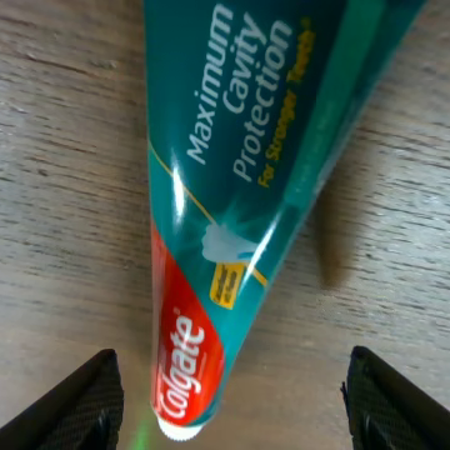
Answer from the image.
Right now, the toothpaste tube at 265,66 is 7.1 centimeters from the gripper tips.
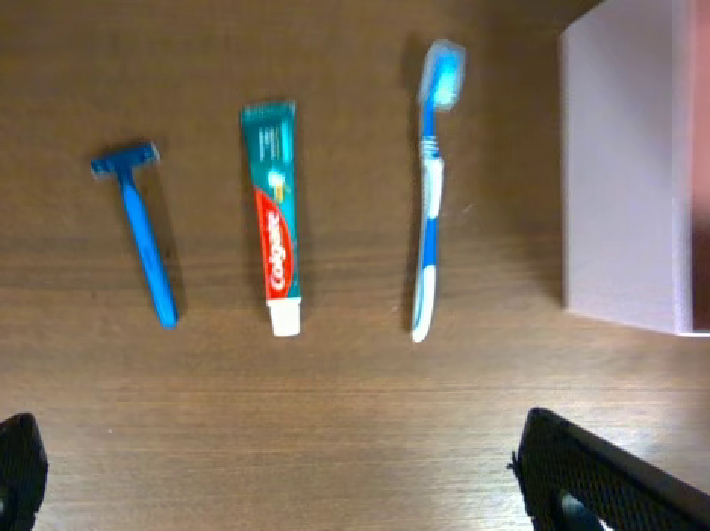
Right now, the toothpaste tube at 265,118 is 25.2 centimeters from the gripper tips.
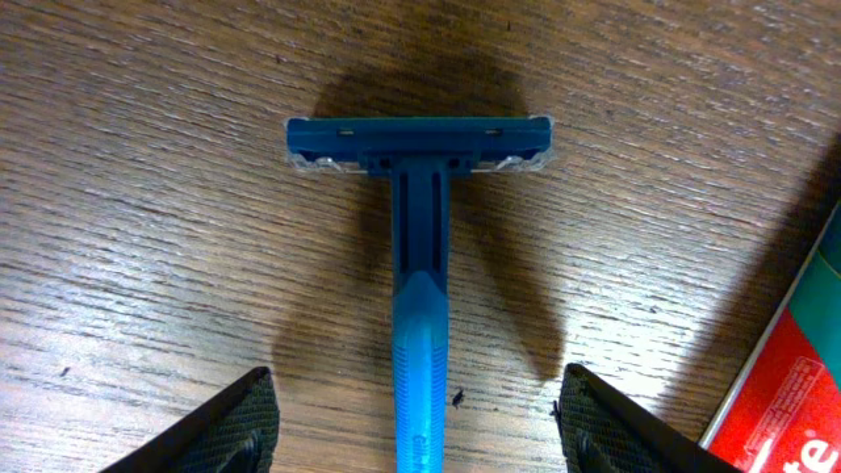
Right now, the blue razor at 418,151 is 5.5 centimeters from the gripper tips.
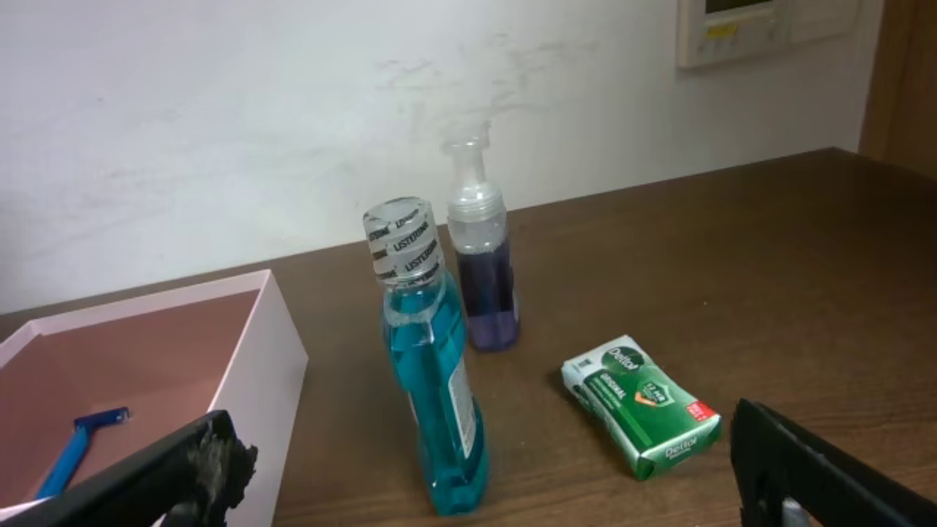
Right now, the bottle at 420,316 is 12.0 centimeters from the gripper tips.
